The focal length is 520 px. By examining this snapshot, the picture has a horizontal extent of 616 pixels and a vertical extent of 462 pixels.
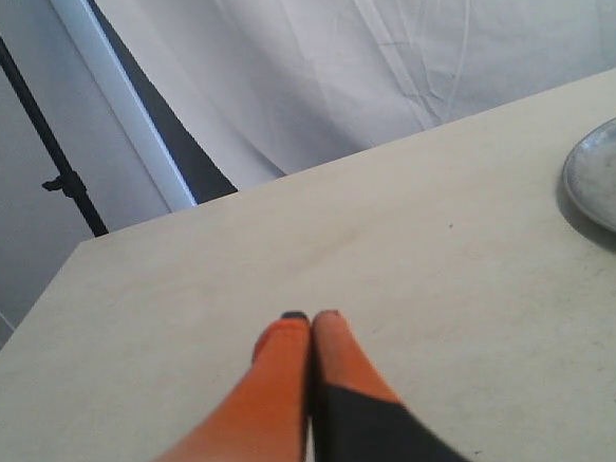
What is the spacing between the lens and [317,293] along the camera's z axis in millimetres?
448

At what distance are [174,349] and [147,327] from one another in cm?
6.0

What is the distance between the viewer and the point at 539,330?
33.9cm

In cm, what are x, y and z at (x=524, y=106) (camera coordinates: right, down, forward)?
(25.6, -14.8, 61.4)

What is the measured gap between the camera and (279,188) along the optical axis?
2.164ft

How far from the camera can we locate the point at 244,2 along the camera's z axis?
68.2 cm

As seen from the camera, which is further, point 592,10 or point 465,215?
point 592,10

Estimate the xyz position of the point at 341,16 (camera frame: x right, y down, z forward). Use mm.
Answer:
(46, -291, 697)

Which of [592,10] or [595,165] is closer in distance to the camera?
[595,165]

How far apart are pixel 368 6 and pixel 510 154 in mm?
305

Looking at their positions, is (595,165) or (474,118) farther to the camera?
(474,118)

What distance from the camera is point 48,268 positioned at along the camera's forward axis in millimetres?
982

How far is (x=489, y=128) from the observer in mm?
599

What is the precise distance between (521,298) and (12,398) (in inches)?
17.50

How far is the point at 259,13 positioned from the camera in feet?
2.262

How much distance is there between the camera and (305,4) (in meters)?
0.687

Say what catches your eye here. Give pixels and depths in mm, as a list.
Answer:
- dark stand pole (35, 118): 727 mm

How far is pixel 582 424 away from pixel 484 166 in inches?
11.97
